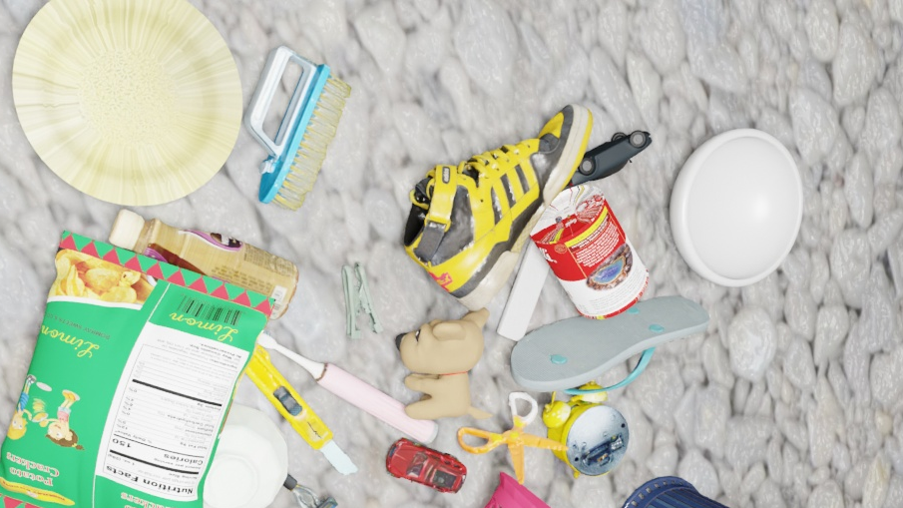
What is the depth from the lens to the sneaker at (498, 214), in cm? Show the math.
Opposite edges: (578, 105), (456, 298)
Actual size across the line of sight: about 22.9 cm
Size in the image = sqrt((578 - 456)^2 + (298 - 105)^2) = 228 px
Focal length: about 920 px
Depth = focal length * actual size / size in the image = 920 * 22.9 / 228 = 92.4 cm
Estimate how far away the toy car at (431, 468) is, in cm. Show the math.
Opposite edges: (387, 453), (464, 480)
Actual size across the line of sight: about 8.8 cm
Size in the image = sqrt((464 - 387)^2 + (480 - 453)^2) = 82 px
Depth = focal length * actual size / size in the image = 920 * 8.8 / 82 = 98.7 cm
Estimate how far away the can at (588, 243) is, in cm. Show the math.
Opposite edges: (555, 198), (625, 310)
Actual size across the line of sight: about 14.0 cm
Size in the image = sqrt((625 - 555)^2 + (310 - 198)^2) = 132 px
Depth = focal length * actual size / size in the image = 920 * 14.0 / 132 = 97.6 cm
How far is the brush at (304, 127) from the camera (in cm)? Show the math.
Opposite edges: (313, 63), (261, 202)
Actual size across the line of sight: about 13.7 cm
Size in the image = sqrt((313 - 261)^2 + (202 - 63)^2) = 148 px
Depth = focal length * actual size / size in the image = 920 * 13.7 / 148 = 85.2 cm
